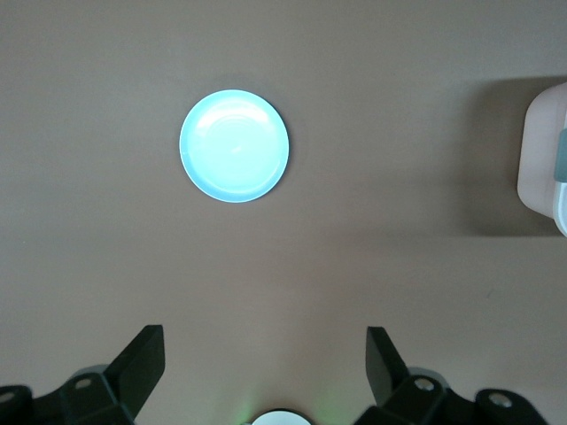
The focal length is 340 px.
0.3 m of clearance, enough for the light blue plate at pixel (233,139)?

Yes

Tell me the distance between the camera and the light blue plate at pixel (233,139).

0.583 m

